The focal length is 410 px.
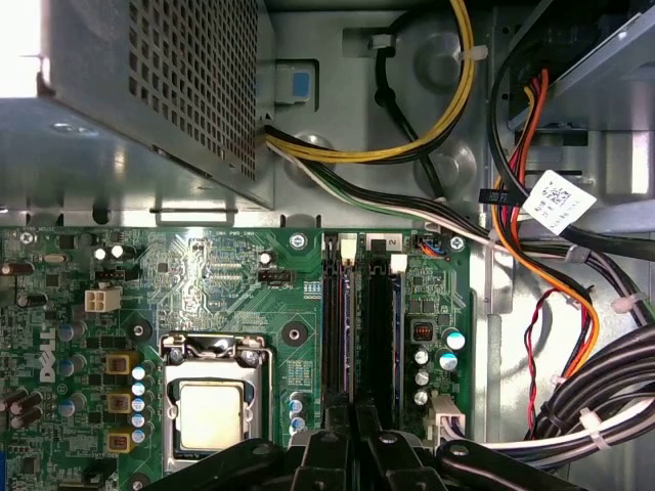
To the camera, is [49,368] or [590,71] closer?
[590,71]

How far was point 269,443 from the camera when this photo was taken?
0.338 feet

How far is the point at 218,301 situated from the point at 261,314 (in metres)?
0.021

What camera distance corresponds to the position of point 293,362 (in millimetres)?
188

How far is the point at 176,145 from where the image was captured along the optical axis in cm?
8.8

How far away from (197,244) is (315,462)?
127 mm

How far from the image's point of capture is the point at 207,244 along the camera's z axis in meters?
0.191

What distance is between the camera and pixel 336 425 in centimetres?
12.0

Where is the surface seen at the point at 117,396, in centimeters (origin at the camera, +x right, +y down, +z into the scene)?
(-9.6, 6.8, 18.7)

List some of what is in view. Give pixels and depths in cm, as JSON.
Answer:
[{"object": "processor socket", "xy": [210, 410], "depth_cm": 18.5}]

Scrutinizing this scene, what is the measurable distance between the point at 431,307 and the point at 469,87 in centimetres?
9.3

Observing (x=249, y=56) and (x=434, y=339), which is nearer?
(x=249, y=56)

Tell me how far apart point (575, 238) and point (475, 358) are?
9.1cm

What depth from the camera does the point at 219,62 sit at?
0.117m

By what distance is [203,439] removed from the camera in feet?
0.608

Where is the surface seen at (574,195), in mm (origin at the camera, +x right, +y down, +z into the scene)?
(61, -13, 98)

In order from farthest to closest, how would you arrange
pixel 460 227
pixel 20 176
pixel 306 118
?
pixel 306 118 > pixel 460 227 > pixel 20 176

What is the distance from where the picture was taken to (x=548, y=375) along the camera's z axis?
195 mm
